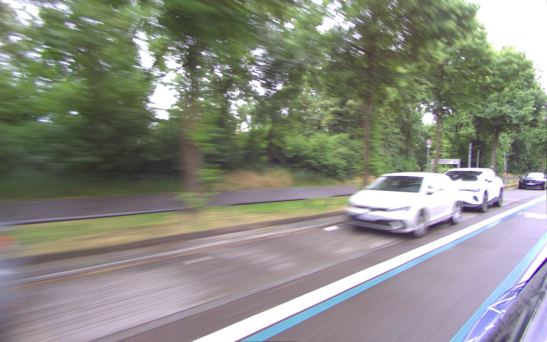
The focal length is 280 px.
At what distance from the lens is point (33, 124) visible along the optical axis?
10654 millimetres

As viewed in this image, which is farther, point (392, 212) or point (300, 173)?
point (300, 173)

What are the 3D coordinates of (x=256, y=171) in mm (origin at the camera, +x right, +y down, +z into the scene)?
(-767, 248, 16638)

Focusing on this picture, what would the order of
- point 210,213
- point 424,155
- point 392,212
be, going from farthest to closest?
point 424,155 → point 210,213 → point 392,212

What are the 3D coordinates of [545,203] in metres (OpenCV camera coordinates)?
(12.55, 1.56, 12.89)

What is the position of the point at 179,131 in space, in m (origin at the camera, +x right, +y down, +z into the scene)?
(-4.33, -1.67, 13.60)

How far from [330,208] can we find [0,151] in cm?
1065

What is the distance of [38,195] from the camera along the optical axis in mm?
8828

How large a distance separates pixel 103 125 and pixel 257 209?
846 centimetres

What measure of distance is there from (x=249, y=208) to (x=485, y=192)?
28.0 ft

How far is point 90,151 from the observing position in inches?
419

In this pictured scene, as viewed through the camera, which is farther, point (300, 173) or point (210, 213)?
point (300, 173)

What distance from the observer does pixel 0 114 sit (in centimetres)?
1035

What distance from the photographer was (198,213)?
6.87 metres

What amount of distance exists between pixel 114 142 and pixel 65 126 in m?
2.88

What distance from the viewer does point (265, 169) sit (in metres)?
16.9

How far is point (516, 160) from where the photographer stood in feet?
186

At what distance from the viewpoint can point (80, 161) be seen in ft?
32.3

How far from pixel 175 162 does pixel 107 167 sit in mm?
4225

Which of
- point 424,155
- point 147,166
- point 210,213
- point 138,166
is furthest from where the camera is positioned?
point 424,155

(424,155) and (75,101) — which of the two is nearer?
(75,101)

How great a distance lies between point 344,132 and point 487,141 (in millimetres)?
34540

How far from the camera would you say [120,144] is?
11018 millimetres
